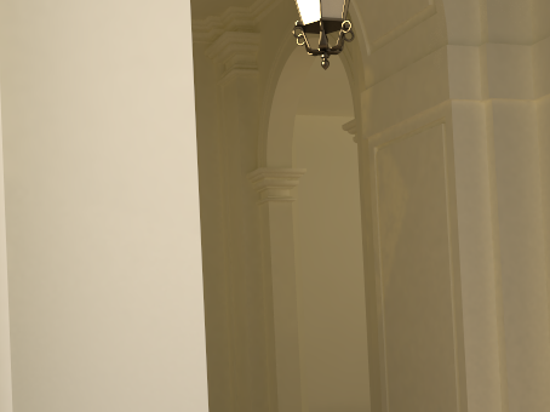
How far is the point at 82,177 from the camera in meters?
2.65

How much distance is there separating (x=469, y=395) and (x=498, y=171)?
175 cm

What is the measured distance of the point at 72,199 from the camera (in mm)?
2632

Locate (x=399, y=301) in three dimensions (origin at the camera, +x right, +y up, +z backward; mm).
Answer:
(1064, -823, -9144)

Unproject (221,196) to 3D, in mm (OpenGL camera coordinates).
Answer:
(-795, 121, -15659)

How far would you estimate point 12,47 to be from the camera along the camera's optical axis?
8.64ft

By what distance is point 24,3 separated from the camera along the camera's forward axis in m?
2.66

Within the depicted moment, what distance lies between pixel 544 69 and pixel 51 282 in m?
6.56

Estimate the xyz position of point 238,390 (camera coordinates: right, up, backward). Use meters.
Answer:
(-0.53, -2.65, -15.05)

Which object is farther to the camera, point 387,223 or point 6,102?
point 387,223

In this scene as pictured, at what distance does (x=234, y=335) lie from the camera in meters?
15.2

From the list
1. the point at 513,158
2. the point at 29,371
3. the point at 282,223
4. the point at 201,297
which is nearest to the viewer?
the point at 29,371

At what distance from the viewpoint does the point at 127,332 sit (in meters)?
2.63

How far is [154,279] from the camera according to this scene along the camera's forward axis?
2.68m

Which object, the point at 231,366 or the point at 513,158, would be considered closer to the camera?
the point at 513,158

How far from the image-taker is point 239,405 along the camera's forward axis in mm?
14995

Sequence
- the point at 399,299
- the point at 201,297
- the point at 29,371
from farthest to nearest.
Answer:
1. the point at 399,299
2. the point at 201,297
3. the point at 29,371

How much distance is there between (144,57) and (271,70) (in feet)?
39.1

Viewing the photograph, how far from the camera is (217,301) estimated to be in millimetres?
15384

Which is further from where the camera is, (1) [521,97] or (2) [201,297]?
(1) [521,97]

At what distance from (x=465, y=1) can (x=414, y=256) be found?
2050 millimetres

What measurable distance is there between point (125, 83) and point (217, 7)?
1278 centimetres

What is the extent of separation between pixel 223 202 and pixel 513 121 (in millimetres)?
7533
